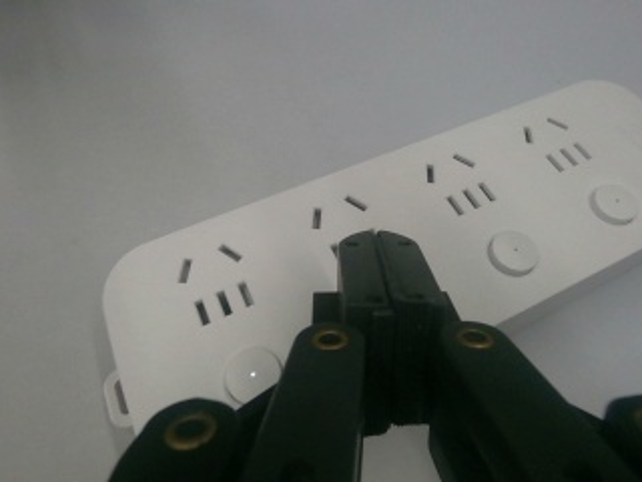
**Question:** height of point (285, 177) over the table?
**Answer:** 0.000 m

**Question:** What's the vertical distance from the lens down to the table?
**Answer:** 0.148 m

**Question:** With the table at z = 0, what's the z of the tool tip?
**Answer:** 0.047 m

